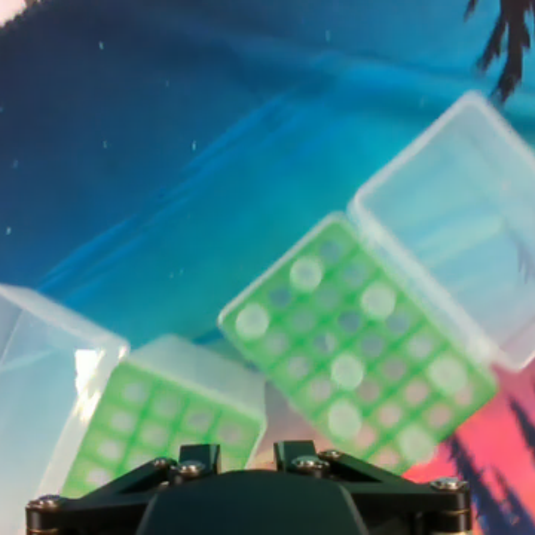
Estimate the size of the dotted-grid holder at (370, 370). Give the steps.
Real size ~ 12.1 cm
Opposite edges: (275, 266), (439, 440)
Apparent size = sqrt((439 - 275)**2 + (440 - 266)**2) = 239 px
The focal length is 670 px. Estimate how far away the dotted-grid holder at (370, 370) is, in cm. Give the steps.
Depth = focal length * real size / apparent size = 670 * 12.1 / 239 = 33.9 cm
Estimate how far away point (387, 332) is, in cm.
34.2
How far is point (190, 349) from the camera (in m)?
0.484
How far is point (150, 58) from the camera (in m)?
0.474
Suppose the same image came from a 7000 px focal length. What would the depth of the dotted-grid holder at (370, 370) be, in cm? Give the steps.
Depth = focal length * real size / apparent size = 7000 * 12.1 / 239 = 354.4 cm
